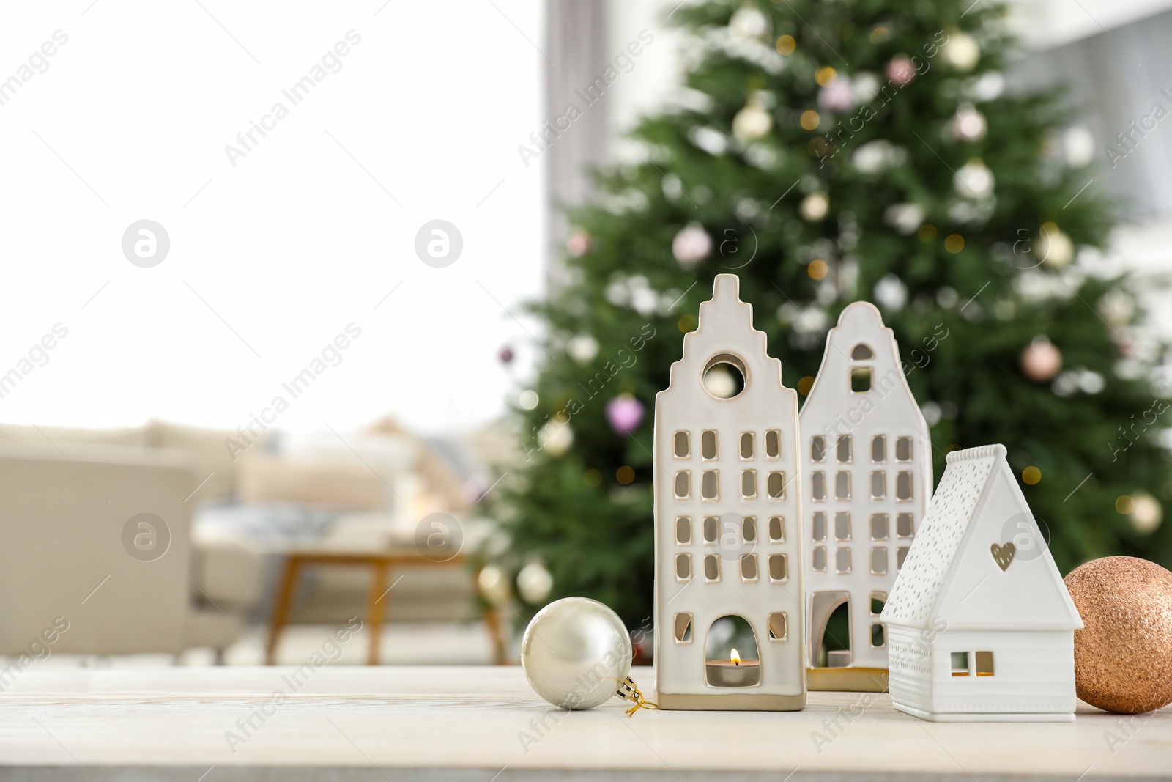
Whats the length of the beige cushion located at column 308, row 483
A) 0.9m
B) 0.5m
B
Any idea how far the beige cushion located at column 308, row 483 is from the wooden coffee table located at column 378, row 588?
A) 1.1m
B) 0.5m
A
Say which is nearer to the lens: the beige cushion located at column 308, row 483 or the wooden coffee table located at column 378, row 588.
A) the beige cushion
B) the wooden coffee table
B
